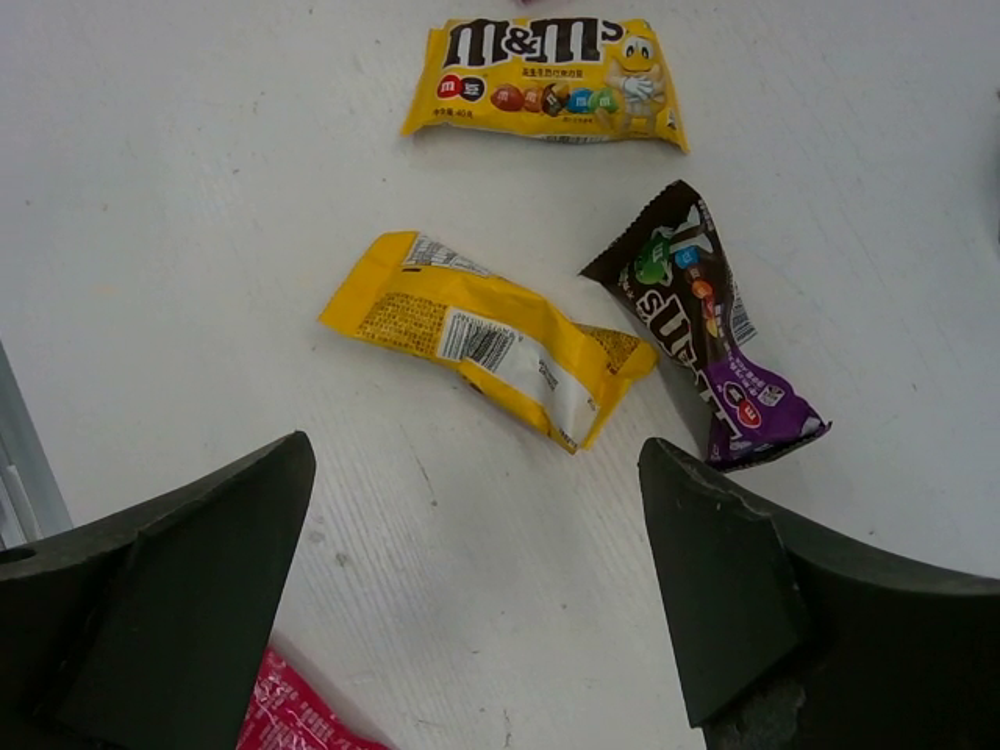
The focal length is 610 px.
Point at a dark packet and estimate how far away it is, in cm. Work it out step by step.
Position in the image: (667, 272)
Edge pixels: (632, 222), (786, 452)
Size in the image = sqrt((786 - 632)^2 + (452 - 222)^2) = 277 px
Actual size: about 10.9 cm
Distance from the camera = focal length * actual size / size in the image = 610 * 10.9 / 277 = 24.0 cm
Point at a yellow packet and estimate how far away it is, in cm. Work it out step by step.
Position in the image: (411, 297)
Edge pixels: (355, 265), (617, 401)
Size in the image = sqrt((617 - 355)^2 + (401 - 265)^2) = 295 px
Actual size: about 12.6 cm
Distance from the camera = focal length * actual size / size in the image = 610 * 12.6 / 295 = 26.1 cm
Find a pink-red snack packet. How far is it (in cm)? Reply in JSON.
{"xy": [289, 717], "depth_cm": 25.6}
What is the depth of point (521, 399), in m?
0.258
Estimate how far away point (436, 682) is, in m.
0.266
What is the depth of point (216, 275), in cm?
28.8
